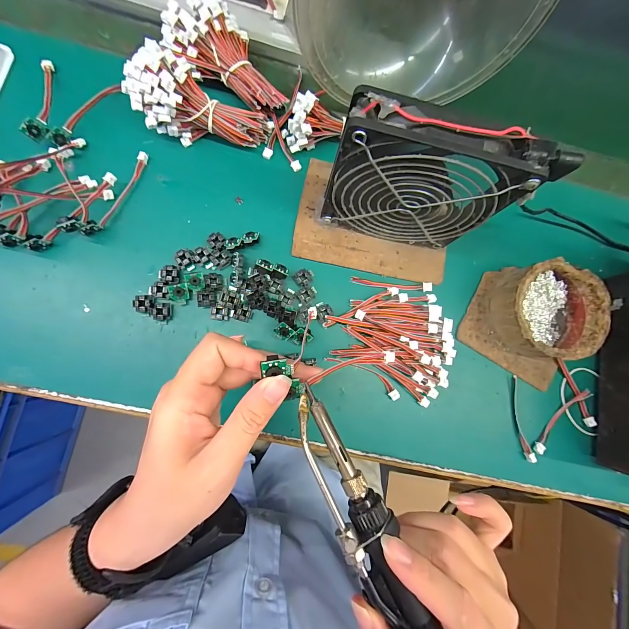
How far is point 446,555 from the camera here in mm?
156

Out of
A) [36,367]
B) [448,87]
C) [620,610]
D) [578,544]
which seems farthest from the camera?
[578,544]

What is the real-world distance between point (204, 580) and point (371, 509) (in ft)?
0.465

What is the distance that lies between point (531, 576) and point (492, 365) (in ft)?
3.249

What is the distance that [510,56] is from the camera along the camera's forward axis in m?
0.238

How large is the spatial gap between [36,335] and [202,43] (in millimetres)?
279

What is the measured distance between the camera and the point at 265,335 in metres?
0.262

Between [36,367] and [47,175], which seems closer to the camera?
[36,367]

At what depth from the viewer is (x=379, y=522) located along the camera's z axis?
0.151 metres

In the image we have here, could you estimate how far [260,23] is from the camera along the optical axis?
28.3 centimetres

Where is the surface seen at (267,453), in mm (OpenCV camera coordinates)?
(-59, 174, 376)

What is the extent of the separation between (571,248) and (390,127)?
27.5 centimetres

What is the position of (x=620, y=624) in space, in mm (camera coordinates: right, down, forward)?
(648, 656, 636)

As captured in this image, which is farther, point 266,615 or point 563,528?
point 563,528

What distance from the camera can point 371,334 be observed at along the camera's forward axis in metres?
0.265

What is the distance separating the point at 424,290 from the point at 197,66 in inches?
11.12

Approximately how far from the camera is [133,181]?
0.264m

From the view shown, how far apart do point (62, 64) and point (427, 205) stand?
1.151 feet

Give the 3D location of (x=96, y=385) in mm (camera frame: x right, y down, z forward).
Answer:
(-179, 59, 246)

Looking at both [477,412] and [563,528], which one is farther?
[563,528]

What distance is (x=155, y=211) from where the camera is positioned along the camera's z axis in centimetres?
26.6

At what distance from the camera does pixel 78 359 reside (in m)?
0.246

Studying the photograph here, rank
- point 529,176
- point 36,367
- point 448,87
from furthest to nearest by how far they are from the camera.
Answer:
1. point 448,87
2. point 36,367
3. point 529,176
